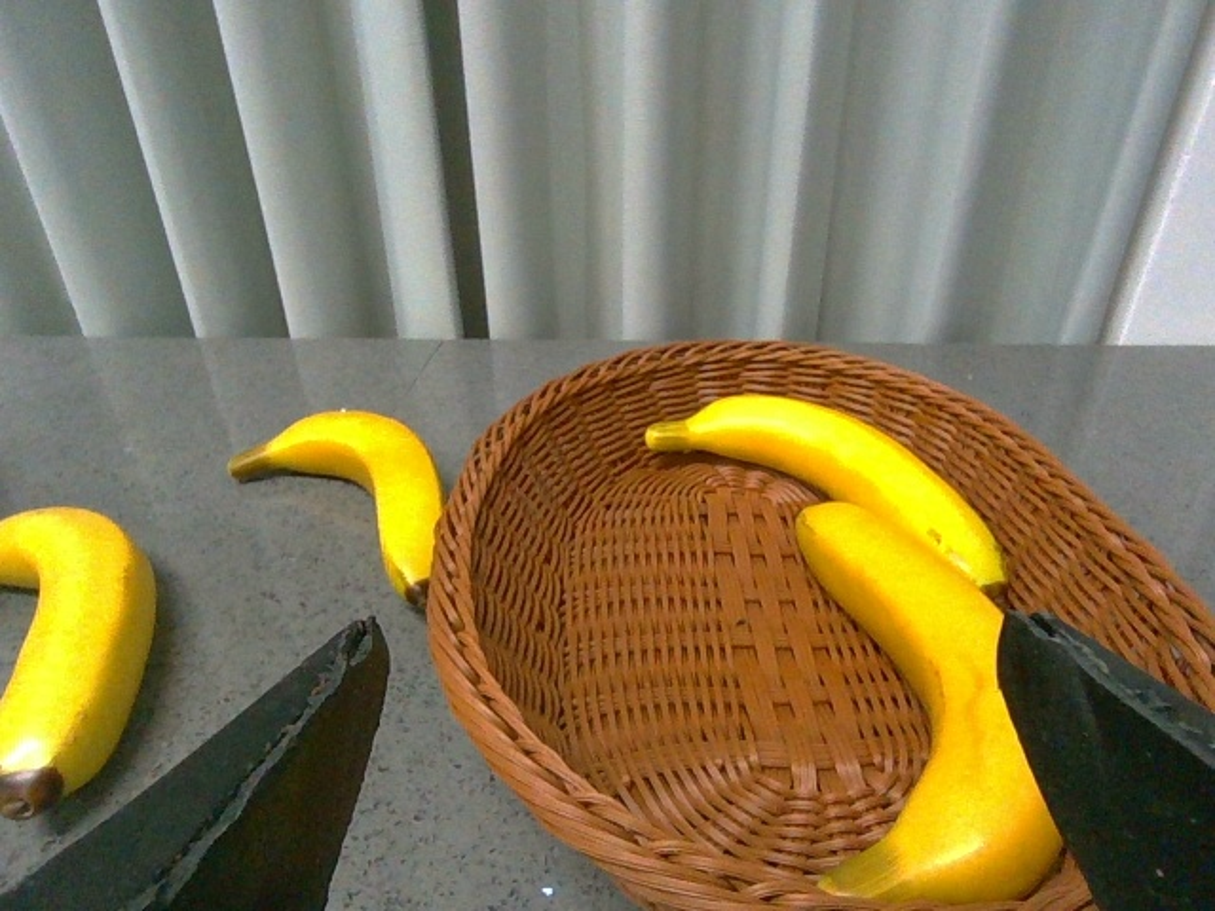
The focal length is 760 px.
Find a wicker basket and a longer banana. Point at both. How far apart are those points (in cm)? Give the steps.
Wicker basket: at (648, 663), depth ≈ 29.6 cm
Longer banana: at (807, 441), depth ≈ 38.7 cm
Difference across the image ≈ 12.5 cm
Depth difference = 38.7 - 29.6 = 9.1 cm
Total distance = √(difference across the image² + depth difference²) = √(12.5² + 9.1²) = 15.5 cm
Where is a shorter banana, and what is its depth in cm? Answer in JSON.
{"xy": [365, 446], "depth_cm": 40.7}
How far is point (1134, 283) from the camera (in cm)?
60.8
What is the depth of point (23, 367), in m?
0.595
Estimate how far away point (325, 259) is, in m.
0.632
